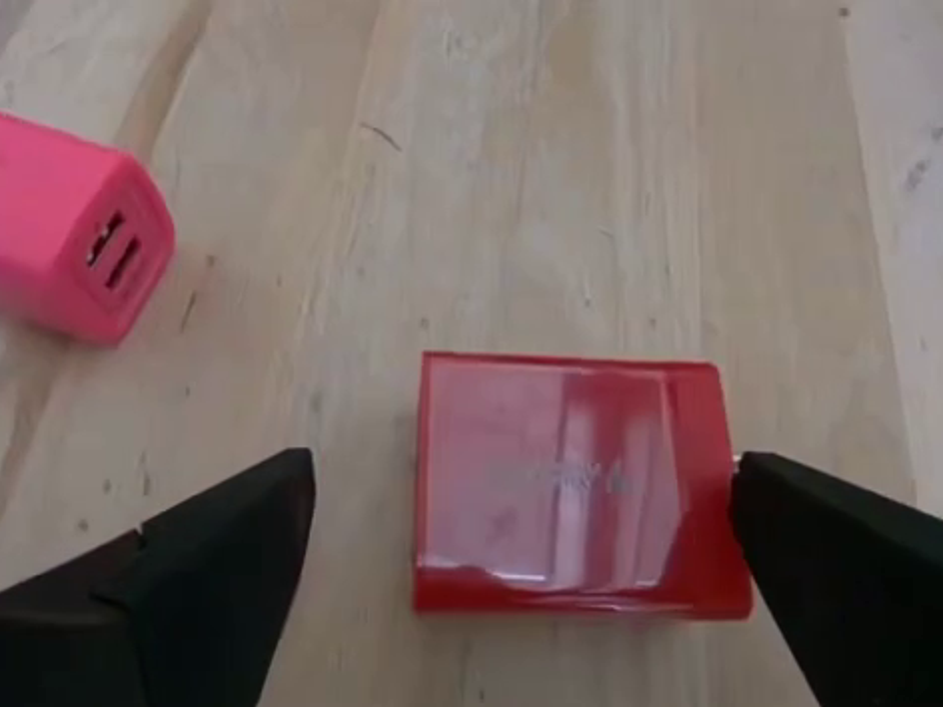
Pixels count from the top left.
Operator: Looking at the image, how far left or right of the fingertips is the flat red block located at (574,508), in inches?
Robot: 0.3 inches right
Operator: How far is the pink cube located at (4,216) from where the fingertips are, in inches?
Robot: ~3.9 inches
Operator: What vertical correction in the tool frame aligns the tool tip with the flat red block located at (574,508), in inches?
Robot: 0.1 inches down
